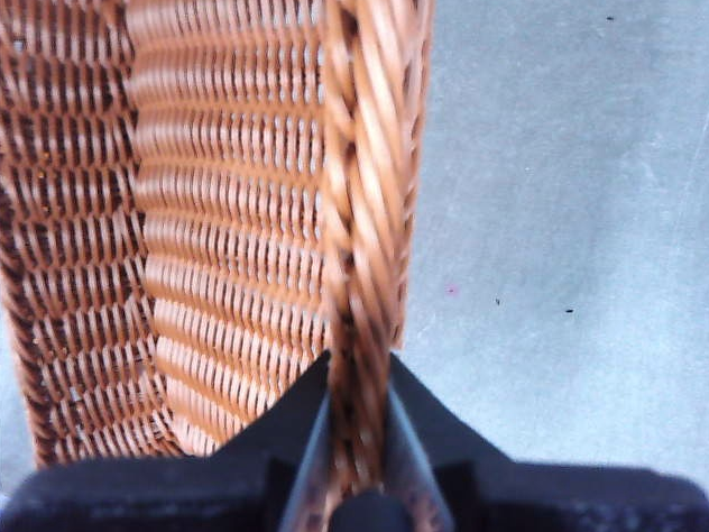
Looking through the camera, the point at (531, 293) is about 40.2 centimetres away.
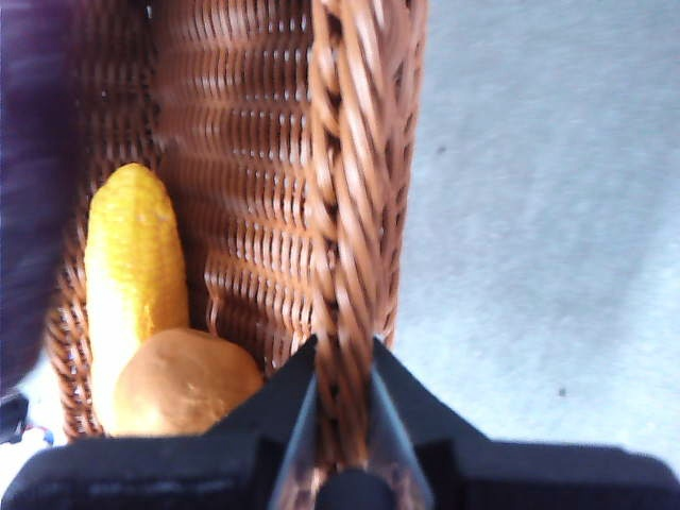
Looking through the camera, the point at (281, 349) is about 18.2 centimetres away.
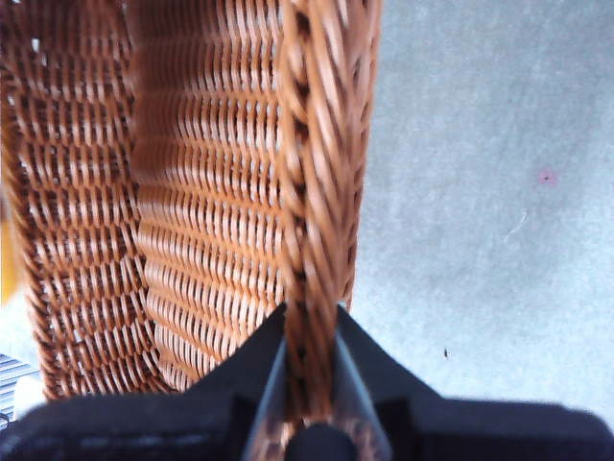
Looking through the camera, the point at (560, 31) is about 26.8 centimetres away.
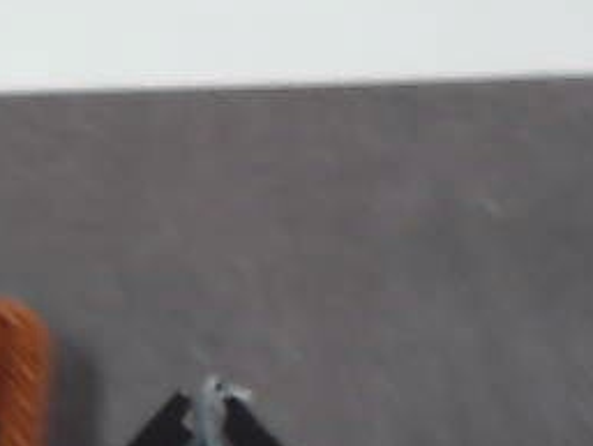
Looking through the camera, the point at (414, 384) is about 54.9 centimetres away.
